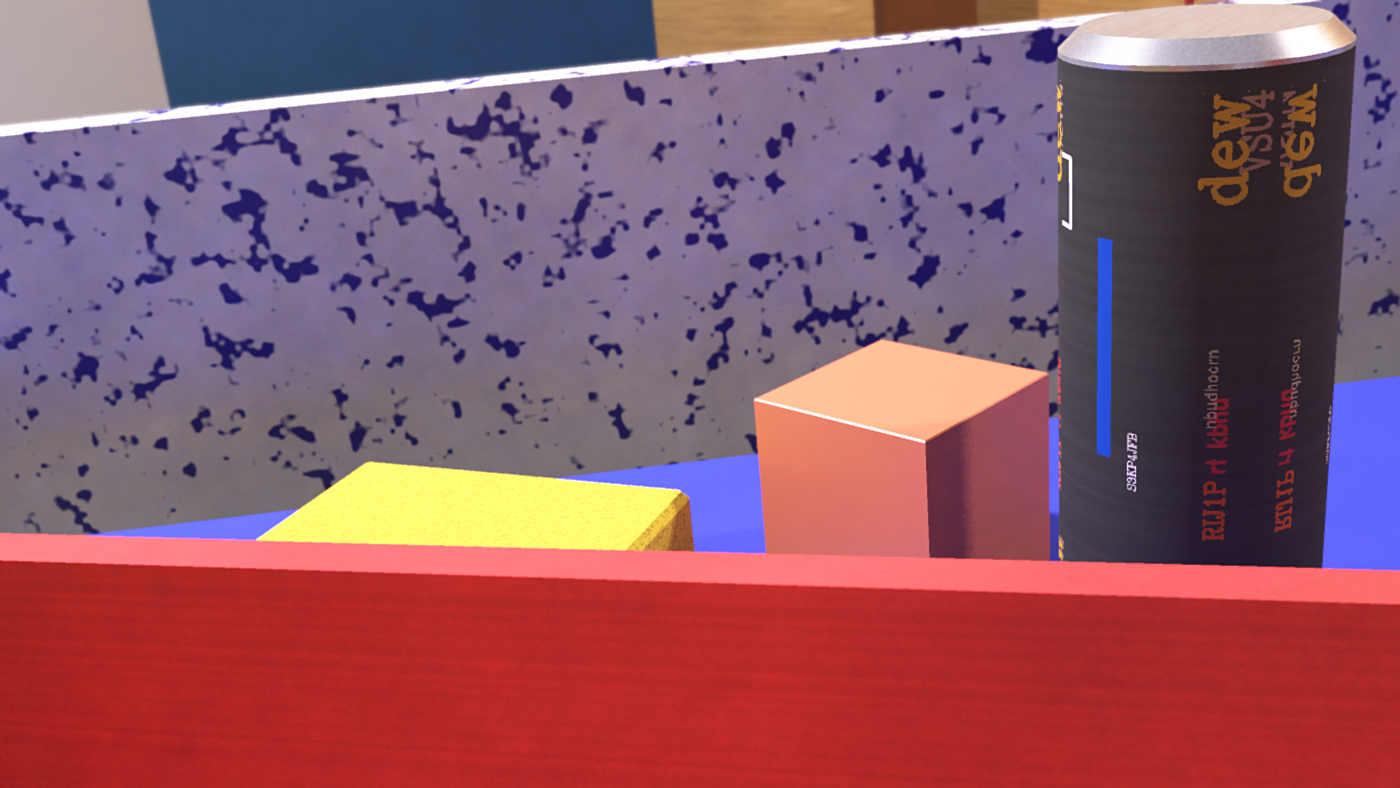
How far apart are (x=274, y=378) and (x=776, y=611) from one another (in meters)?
0.337

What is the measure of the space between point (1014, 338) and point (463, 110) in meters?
0.206

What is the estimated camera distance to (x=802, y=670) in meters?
0.217

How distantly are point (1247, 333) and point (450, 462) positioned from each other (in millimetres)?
317

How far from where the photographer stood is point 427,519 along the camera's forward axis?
36.0 cm

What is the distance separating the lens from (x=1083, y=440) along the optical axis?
0.987 ft

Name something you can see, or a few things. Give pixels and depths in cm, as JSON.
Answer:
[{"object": "can", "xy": [1200, 282], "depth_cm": 27.4}]

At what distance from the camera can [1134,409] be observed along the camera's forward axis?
0.288m

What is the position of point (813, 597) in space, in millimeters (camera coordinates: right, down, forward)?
(16, 29, 213)

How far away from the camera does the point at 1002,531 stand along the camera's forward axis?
1.159 feet

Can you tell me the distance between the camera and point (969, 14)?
2.270m

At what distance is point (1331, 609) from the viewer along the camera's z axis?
0.196 meters

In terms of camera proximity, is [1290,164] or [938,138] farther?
[938,138]

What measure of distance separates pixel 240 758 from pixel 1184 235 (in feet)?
0.611

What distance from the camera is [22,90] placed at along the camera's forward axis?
3.247 m

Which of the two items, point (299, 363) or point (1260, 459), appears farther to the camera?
point (299, 363)

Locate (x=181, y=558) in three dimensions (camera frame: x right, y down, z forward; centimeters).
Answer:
(-8.2, 2.6, 23.9)

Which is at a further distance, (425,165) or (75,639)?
(425,165)
